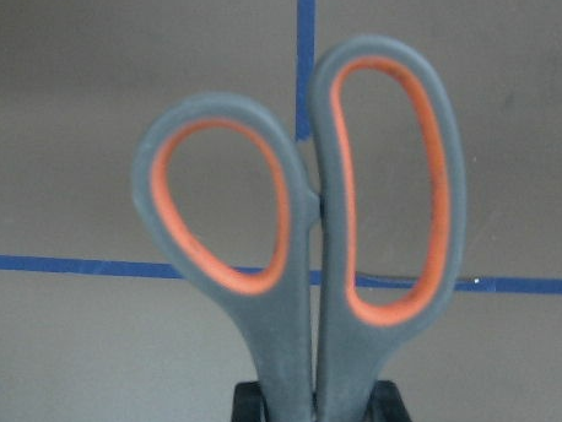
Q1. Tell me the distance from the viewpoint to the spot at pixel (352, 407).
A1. 6 inches.

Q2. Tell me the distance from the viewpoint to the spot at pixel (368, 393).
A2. 6 inches.

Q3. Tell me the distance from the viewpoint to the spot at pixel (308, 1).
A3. 13 inches.

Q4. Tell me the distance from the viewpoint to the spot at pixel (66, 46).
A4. 13 inches.

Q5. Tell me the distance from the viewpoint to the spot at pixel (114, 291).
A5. 15 inches.

